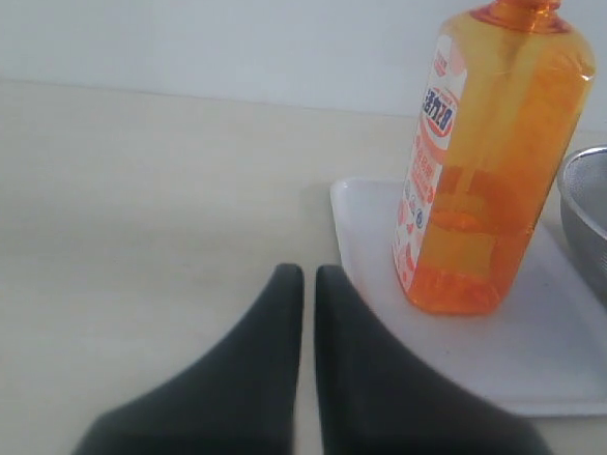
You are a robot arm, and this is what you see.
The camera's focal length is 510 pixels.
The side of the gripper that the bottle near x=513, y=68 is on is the right.
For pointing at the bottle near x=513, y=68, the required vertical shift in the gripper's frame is up.
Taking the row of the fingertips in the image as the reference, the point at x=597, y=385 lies below it.
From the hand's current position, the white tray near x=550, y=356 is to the right.
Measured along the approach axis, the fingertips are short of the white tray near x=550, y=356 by 18 cm.
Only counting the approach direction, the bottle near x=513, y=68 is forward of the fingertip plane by 17 cm.
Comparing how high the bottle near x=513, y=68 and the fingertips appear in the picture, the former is higher.
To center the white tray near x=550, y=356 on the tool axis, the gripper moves 16 cm right and 16 cm down.
